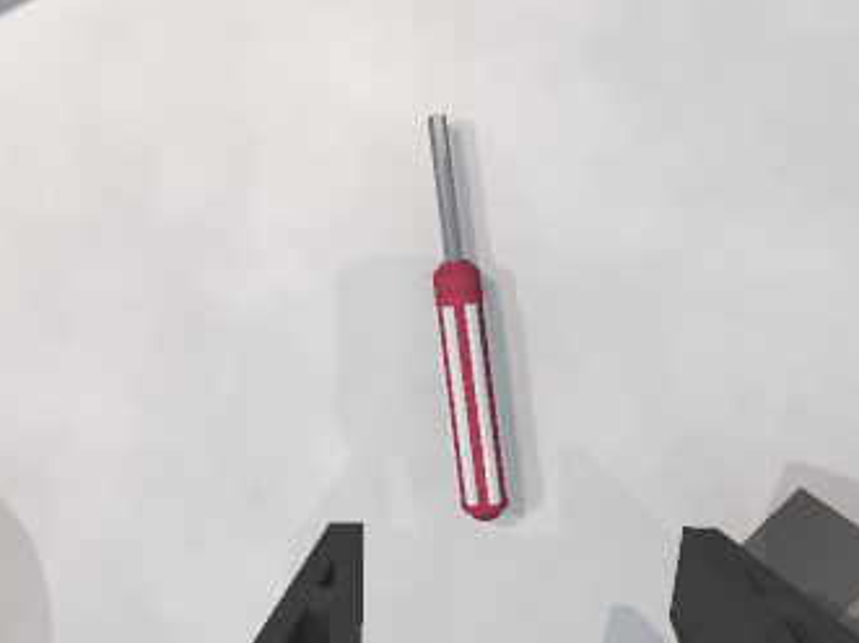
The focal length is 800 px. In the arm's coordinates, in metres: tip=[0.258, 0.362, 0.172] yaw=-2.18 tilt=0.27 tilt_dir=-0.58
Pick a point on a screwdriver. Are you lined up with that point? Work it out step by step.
Screwdriver: at (465, 356)
Going straight down, the gripper lands at: (457, 411)
Error right in the image ≈ 0.002 m
Error up in the image ≈ 0.013 m
Image right, in the arm's axes = (cos(yaw), sin(yaw)) = (cos(-2.18), sin(-2.18)) = (-0.572, -0.820)
Image up, in the arm's axes = (-sin(yaw), cos(yaw)) = (0.820, -0.572)
Move = error right × image right + error up × image up = 0.002 × (-0.572, -0.820) + 0.013 × (0.820, -0.572) = (0.010, -0.009) m
Goal = tip + move = (0.258, 0.362) + (0.010, -0.009) = (0.268, 0.353) m
Distance to move = √(0.010² + (-0.009)²) = 0.013 m
Lined up (within 0.02 m)? 0.013 < 0.02, so yes
